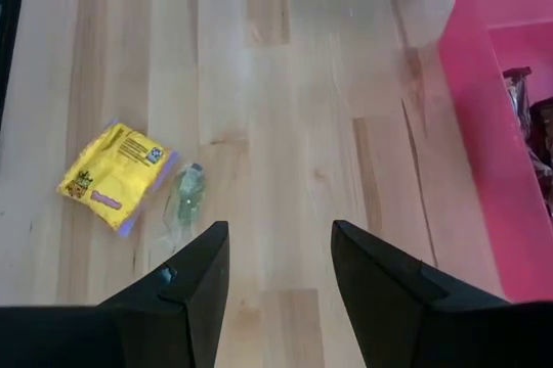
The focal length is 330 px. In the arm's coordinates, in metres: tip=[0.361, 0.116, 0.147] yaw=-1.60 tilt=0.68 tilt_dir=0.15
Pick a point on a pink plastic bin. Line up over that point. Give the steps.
Pink plastic bin: at (503, 35)
Where the gripper would land: (298, 268)
Error right in the image ≈ 0.186 m
Error up in the image ≈ 0.199 m
Image right, in the arm's axes = (cos(yaw), sin(yaw)) = (cos(-1.60), sin(-1.60)) = (-0.029, -1.000)
Image up, in the arm's axes = (-sin(yaw), cos(yaw)) = (1.000, -0.029)
Move = error right * image right + error up * image up = 0.186 * (-0.029, -1.000) + 0.199 * (1.000, -0.029) = (0.194, -0.192) m
New position = tip + move = (0.361, 0.116) + (0.194, -0.192) = (0.555, -0.076) m
Distance to move = sqrt(0.194^2 + (-0.192)^2) = 0.273 m
Lined up before the move (within 0.02 m)? 0.273 >= 0.02, so no
